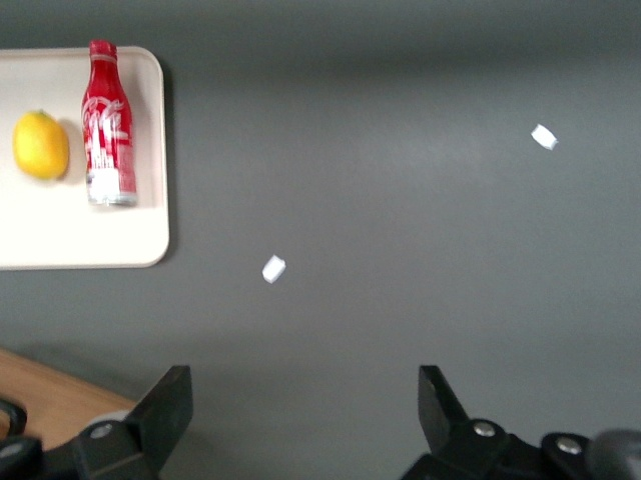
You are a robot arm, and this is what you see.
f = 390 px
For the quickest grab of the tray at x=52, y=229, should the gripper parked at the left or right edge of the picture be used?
Left
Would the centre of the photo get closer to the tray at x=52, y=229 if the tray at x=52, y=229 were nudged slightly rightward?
Yes
